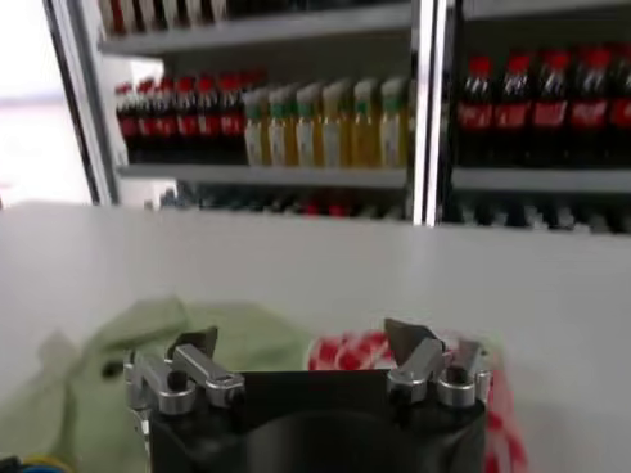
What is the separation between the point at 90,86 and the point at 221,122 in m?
1.340

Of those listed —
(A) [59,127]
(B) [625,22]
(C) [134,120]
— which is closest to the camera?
(B) [625,22]

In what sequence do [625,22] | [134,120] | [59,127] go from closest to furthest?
[625,22], [134,120], [59,127]

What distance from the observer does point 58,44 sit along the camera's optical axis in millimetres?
1120

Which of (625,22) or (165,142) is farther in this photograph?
(165,142)

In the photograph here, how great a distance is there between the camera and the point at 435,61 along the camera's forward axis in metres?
0.835

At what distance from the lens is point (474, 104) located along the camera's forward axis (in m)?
0.861

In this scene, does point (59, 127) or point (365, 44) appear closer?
point (365, 44)

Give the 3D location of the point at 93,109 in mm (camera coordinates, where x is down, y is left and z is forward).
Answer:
(-628, 1104, 2054)

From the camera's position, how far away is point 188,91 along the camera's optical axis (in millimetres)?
1081

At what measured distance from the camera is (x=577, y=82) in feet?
2.628

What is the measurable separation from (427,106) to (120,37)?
0.816 m

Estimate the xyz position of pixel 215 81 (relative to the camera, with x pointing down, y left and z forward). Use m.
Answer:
(-0.401, 0.261, 1.094)

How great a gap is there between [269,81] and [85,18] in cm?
134.0

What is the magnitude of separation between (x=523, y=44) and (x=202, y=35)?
719 mm

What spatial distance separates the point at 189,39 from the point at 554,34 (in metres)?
0.811

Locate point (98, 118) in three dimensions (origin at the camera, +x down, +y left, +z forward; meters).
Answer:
(-0.587, 1.086, 2.070)

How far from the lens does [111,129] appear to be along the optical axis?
209.0 centimetres

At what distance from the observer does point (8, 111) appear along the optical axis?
2.289m

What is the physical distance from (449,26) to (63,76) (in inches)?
39.86

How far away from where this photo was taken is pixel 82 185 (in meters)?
2.312

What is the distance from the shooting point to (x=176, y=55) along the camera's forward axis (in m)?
1.181
